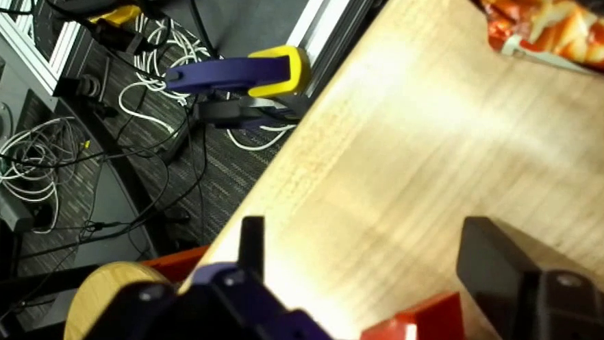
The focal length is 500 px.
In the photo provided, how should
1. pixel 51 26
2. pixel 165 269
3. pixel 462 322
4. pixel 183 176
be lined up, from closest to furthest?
1. pixel 462 322
2. pixel 165 269
3. pixel 183 176
4. pixel 51 26

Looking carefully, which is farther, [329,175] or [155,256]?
[155,256]

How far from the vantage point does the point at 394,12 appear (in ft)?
0.613

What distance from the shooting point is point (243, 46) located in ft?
1.247

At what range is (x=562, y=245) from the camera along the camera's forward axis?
0.157 meters

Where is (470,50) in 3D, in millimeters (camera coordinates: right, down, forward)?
(56, -40, 172)

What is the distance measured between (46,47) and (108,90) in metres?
0.246

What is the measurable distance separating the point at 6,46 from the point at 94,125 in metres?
0.588

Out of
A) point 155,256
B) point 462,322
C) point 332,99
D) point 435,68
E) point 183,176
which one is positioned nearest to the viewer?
point 462,322

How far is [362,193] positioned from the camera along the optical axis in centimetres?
19.3

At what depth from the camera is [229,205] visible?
146.6 cm

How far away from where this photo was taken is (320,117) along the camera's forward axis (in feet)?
0.668

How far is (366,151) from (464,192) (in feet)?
0.128

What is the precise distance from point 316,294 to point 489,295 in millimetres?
76

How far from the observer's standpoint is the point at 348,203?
19.6 cm

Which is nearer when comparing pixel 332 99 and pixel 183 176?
pixel 332 99

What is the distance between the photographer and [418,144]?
182 mm

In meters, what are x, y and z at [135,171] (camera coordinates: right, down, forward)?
(-0.509, 0.003, 1.506)

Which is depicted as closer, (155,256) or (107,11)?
(107,11)

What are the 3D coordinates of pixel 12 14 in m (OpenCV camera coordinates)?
(-1.030, -0.555, 1.758)

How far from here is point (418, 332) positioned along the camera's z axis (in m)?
0.142

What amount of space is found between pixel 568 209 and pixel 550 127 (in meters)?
0.025
